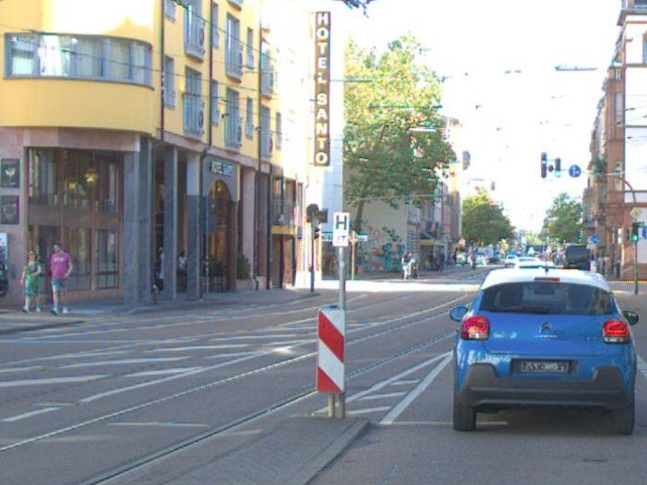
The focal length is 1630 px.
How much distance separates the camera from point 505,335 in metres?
14.3

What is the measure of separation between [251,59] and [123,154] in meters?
10.2

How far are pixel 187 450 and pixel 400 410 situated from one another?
3.56m

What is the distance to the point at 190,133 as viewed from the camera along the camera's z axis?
186ft

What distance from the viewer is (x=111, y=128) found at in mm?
49345

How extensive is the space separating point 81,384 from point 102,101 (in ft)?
94.7

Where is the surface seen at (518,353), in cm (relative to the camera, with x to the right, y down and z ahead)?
(170, 93, 1423)

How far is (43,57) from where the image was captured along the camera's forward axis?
162 ft

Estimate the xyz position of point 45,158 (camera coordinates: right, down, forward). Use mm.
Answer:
(-9723, -2831, 60205)

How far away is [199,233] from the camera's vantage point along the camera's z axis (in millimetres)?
59525

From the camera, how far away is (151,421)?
53.1 feet

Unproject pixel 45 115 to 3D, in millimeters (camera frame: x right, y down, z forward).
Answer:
(-7916, -3507, 49027)

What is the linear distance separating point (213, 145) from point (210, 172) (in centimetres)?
97

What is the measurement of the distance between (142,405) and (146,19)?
110 ft

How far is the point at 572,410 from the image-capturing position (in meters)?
14.8

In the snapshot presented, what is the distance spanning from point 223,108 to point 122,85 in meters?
13.4

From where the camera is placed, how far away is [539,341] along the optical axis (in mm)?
14254

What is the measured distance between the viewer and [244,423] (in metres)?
16.3
